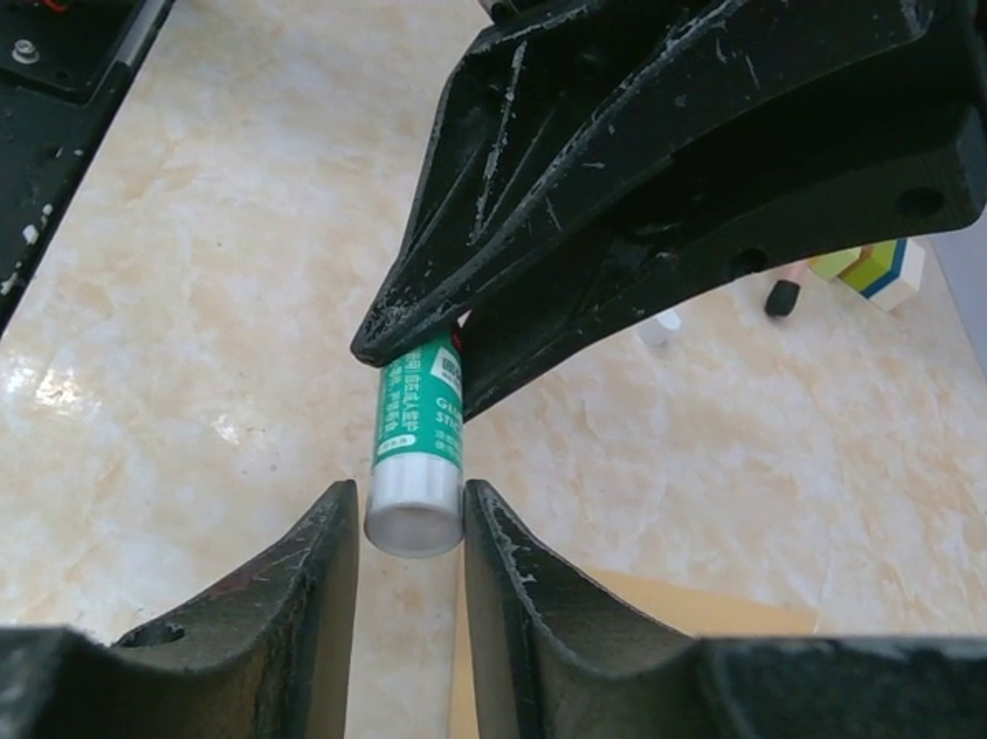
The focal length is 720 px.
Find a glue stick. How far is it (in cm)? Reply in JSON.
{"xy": [417, 455], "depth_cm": 14.0}
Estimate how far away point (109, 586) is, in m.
0.291
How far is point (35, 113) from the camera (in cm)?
39.0
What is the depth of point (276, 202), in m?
0.423
